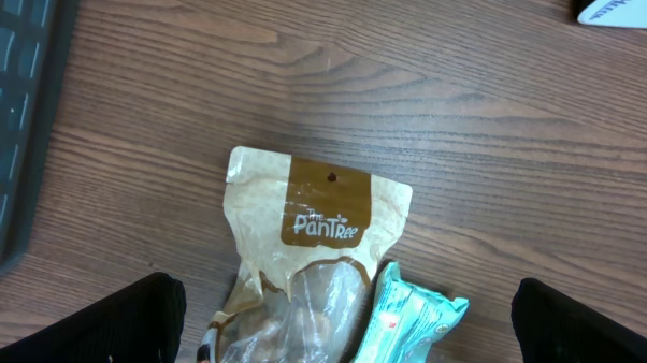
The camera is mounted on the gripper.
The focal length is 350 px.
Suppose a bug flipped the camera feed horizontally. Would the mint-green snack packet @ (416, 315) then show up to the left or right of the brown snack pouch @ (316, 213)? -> left
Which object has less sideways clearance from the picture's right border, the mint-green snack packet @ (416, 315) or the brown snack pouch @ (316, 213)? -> the mint-green snack packet
